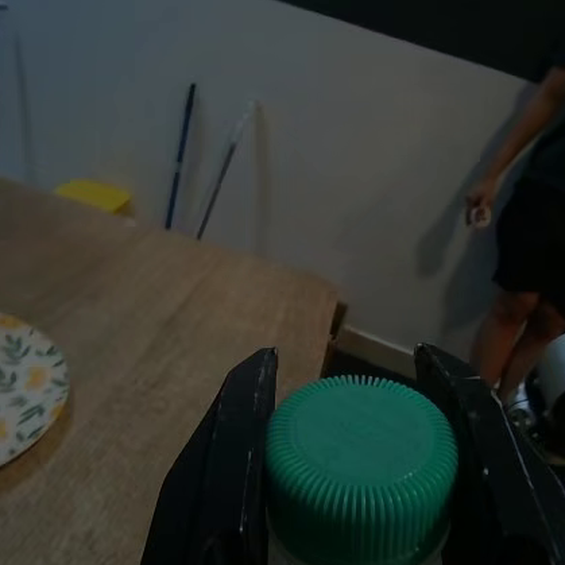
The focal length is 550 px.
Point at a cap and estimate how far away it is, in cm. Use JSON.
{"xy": [362, 467], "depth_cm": 7.2}
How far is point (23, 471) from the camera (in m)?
0.30
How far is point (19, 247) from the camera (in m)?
0.53
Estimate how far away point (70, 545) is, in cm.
26.9
